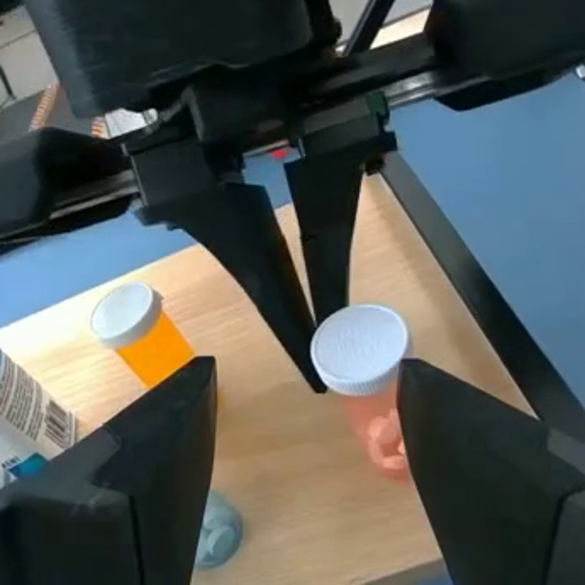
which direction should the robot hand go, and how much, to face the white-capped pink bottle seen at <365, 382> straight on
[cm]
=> Right by 1.6cm, then down by 1.4cm
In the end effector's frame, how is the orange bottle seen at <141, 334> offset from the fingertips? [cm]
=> Left by 5.2cm, then down by 2.7cm, then forward by 7.8cm
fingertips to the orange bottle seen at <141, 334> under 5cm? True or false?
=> False
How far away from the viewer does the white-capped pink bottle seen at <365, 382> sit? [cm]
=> About 13.7cm
